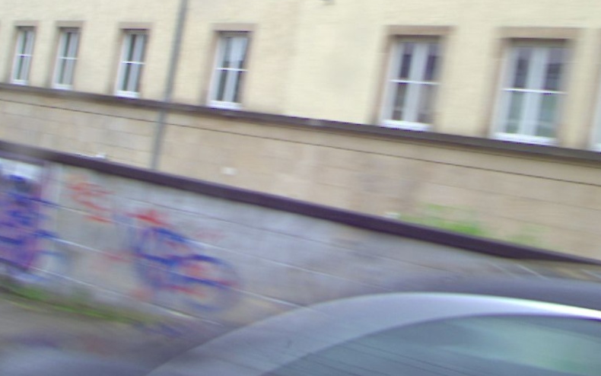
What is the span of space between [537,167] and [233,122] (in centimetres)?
728

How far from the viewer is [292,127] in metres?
16.4

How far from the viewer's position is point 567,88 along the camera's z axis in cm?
1296

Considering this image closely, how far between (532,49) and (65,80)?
14137 mm

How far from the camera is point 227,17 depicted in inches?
712

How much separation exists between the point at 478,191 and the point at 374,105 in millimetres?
2865

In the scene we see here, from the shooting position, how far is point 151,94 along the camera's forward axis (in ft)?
64.0

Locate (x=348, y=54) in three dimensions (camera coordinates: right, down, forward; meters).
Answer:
(0.99, -2.70, 15.80)

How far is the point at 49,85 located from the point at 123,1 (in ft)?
12.5

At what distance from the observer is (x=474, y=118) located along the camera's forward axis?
13.9 meters

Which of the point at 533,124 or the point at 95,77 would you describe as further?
the point at 95,77

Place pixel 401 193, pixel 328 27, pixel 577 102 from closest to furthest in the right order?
pixel 577 102, pixel 401 193, pixel 328 27

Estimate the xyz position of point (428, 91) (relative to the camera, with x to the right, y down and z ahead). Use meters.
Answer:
(3.00, -2.18, 17.79)

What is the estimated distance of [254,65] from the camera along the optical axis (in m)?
17.4

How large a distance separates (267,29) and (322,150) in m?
3.29

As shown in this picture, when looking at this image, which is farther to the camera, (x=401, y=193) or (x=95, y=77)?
(x=95, y=77)

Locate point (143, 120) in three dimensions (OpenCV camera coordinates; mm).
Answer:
(-4126, -1695, 19526)

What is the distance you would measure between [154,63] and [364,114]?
676cm

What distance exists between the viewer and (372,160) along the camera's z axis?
15123 millimetres

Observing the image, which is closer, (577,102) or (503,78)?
(577,102)

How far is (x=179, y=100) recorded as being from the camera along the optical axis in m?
18.8

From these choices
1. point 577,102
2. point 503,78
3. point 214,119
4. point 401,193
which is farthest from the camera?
point 214,119

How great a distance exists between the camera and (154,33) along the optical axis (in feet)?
64.5
